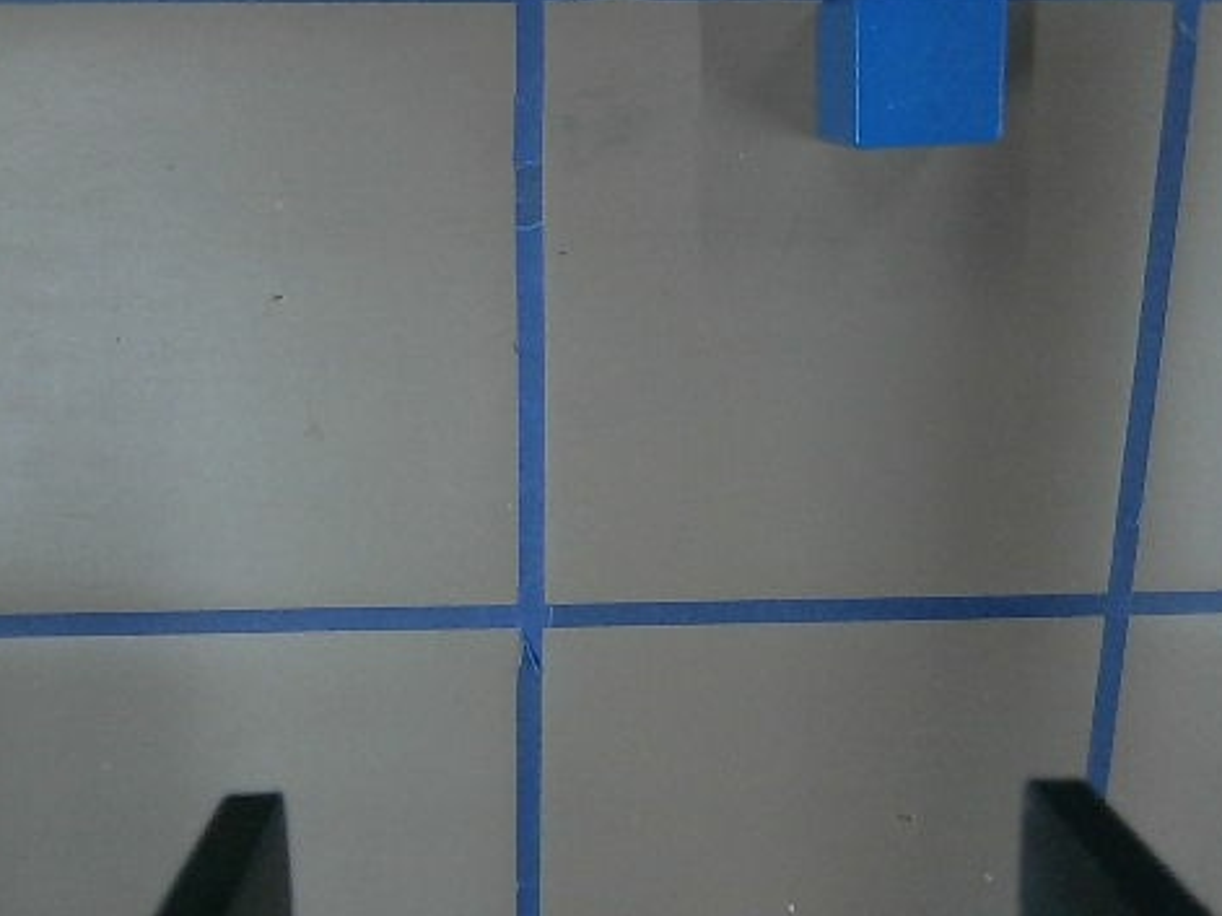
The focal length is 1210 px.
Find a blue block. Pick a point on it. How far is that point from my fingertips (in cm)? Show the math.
Where the fingertips would meet: pixel (646, 813), depth ~ 16.0 cm
Blue block: pixel (911, 60), depth ~ 38.7 cm
Ahead = object depth - fingertip depth = 38.7 - 16.0 = 22.7 cm
Right of the fingertips ~ 10.2 cm
Down from the fingertips ~ -16.0 cm
Total distance = sqrt(ahead**2 + right**2 + down**2) = sqrt(22.7**2 + 10.2**2 + (-16.0)**2) = 29.6 cm
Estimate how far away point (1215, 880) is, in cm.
52.5
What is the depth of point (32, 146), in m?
0.431
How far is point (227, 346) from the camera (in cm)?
45.2
